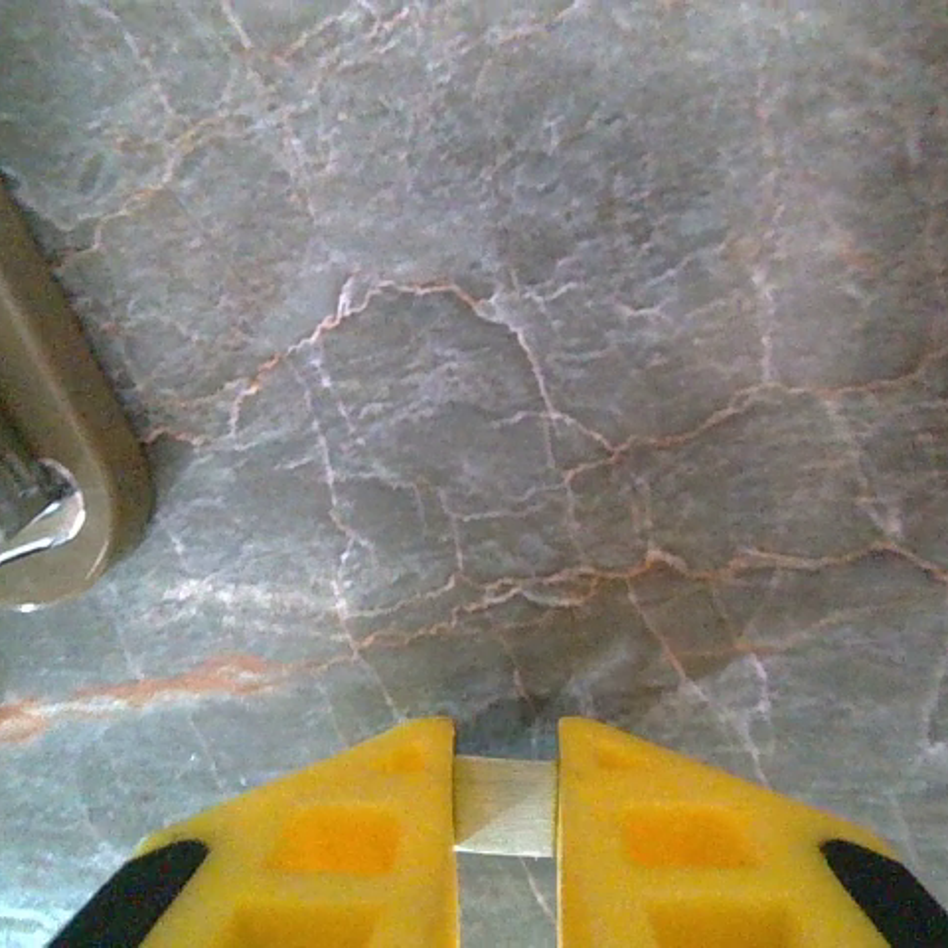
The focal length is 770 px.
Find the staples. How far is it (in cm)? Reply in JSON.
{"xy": [506, 806], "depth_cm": 9.3}
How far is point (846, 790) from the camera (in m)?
0.10
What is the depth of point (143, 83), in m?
0.07
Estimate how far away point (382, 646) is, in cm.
9.4
